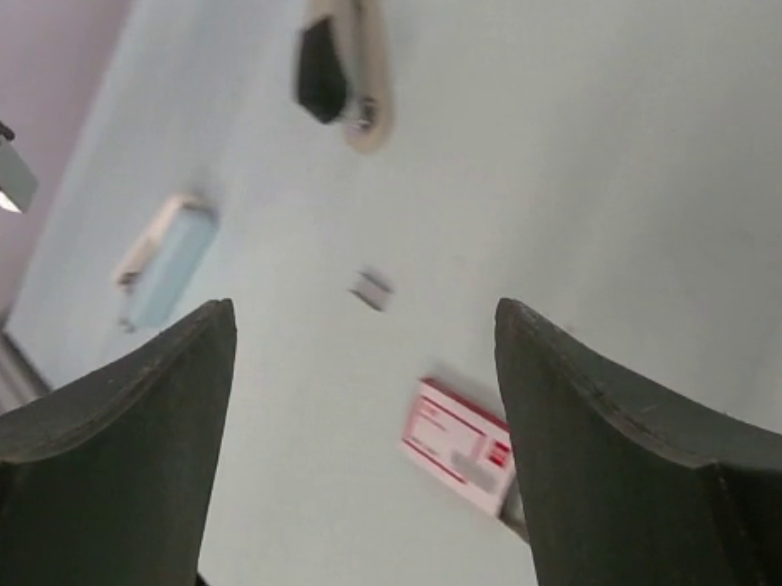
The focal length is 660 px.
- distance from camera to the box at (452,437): 12.9 in
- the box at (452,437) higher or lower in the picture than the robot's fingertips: lower
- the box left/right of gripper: right
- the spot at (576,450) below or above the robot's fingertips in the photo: below
